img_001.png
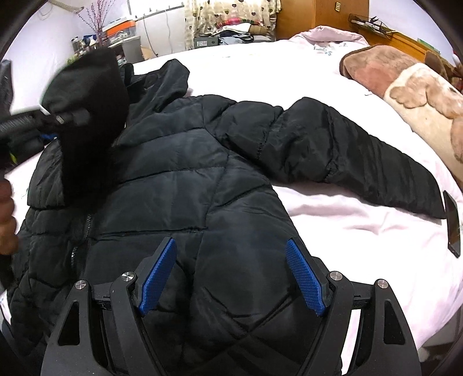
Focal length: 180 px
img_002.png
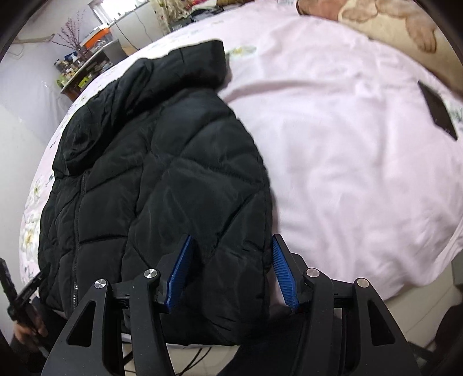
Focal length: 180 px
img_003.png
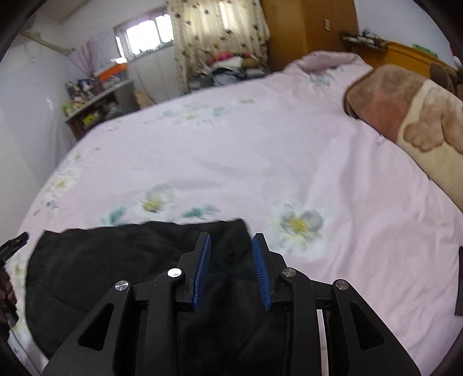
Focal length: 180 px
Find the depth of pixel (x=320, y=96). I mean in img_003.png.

Around 0.591m.

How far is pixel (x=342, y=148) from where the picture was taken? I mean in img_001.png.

Estimated at 0.177m.

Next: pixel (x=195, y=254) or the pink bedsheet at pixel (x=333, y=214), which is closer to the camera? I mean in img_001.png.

Pixel (x=195, y=254) is closer to the camera.

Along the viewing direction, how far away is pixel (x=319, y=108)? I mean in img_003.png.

The depth is 0.514m.

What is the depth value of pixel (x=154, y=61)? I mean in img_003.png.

1.274m.

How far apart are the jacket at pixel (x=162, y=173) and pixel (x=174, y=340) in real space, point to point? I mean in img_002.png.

About 0.144m.

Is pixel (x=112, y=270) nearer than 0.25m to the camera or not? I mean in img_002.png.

Yes

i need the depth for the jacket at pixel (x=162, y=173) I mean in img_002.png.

Close to 0.157m.

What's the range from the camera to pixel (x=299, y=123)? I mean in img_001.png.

The camera is 0.196m from pixel (x=299, y=123).

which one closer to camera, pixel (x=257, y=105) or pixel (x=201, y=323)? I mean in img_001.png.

Pixel (x=201, y=323) is closest.

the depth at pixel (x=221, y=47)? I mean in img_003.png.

1.255m from the camera.

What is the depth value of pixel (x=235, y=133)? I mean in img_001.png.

Around 0.217m.

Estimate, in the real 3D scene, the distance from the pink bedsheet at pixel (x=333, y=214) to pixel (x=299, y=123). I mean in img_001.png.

About 0.116m apart.

